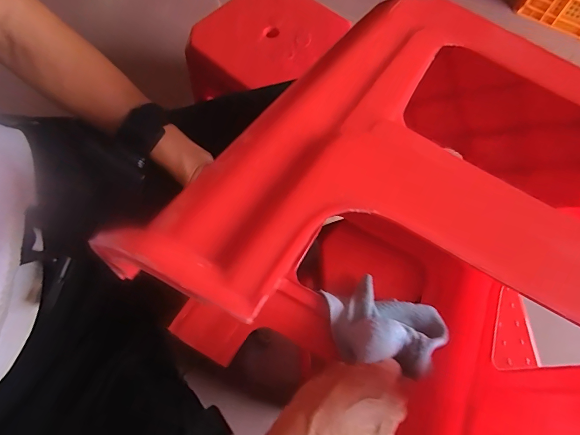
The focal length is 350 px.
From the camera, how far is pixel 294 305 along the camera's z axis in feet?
1.314

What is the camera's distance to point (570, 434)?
25.2 cm

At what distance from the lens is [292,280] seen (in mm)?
408

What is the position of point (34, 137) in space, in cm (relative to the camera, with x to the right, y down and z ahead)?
(-24.9, -7.8, 34.4)

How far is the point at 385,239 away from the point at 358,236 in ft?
0.109

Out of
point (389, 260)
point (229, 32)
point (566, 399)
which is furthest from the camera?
point (229, 32)

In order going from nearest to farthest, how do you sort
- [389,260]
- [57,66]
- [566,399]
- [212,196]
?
[212,196] < [566,399] < [57,66] < [389,260]

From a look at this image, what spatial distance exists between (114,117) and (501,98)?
349 mm

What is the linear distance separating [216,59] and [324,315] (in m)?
0.480

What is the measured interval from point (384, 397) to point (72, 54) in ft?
1.328

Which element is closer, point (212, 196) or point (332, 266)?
point (212, 196)

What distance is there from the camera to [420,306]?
392mm

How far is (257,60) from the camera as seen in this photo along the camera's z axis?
24.90 inches

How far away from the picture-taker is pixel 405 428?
362 millimetres

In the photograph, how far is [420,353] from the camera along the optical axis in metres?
0.356

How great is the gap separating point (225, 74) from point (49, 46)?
0.339 m

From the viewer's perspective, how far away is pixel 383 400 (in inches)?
11.65

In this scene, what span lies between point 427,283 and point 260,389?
0.394 meters

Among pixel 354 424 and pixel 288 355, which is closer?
pixel 354 424

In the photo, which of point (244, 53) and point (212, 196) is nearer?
point (212, 196)

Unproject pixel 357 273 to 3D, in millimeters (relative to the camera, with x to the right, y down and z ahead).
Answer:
(85, 70, 440)

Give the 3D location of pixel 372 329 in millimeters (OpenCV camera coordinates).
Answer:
(82, 112, 350)

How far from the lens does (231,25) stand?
2.035 ft
